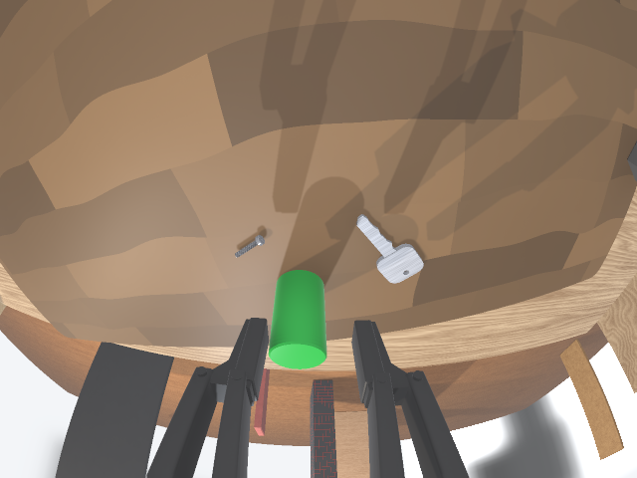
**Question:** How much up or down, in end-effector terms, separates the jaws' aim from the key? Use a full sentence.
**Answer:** Viewed through the wrist-mounted camera, the key is displaced vertically from the gripper's boresight by 2.7 cm up.

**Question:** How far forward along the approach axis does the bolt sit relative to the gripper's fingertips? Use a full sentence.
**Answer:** Projected onto the approach axis, the distance from the fingertips to the bolt comes to 2.9 cm.

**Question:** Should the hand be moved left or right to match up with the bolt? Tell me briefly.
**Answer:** The bolt is positioned to the gripper's left.

